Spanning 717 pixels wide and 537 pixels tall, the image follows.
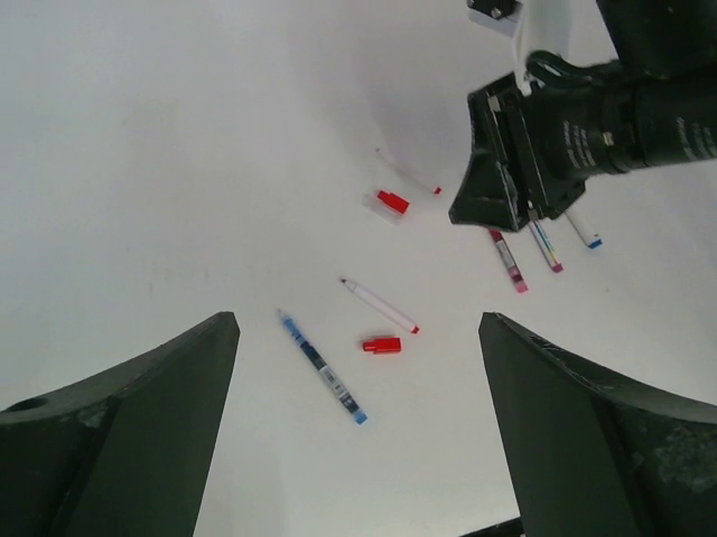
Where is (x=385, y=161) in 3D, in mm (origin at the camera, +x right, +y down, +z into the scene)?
(27, -119, 482)

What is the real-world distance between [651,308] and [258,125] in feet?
1.55

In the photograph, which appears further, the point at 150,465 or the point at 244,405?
the point at 244,405

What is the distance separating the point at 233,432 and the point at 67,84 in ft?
1.30

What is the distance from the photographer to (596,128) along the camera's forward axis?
0.795 feet

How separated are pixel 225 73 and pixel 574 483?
523 millimetres

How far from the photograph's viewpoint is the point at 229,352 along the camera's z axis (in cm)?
14.2

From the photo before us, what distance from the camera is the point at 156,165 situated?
434mm

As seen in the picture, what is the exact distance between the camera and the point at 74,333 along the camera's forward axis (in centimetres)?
36.4

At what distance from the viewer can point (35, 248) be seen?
38.4 centimetres

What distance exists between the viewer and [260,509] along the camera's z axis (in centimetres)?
34.0

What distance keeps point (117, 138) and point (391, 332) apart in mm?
338

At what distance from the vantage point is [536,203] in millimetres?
286

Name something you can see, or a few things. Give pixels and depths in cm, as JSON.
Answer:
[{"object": "thin white pen", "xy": [381, 305], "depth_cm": 41.5}, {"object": "blue pen", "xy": [323, 369], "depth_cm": 38.2}]

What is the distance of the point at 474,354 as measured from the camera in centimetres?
41.7

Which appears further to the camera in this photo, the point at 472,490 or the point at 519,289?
the point at 519,289

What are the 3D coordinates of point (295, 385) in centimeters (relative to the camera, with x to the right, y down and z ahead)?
(-5.8, 10.1, 37.9)

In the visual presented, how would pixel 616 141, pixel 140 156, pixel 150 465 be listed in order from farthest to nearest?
pixel 140 156
pixel 616 141
pixel 150 465
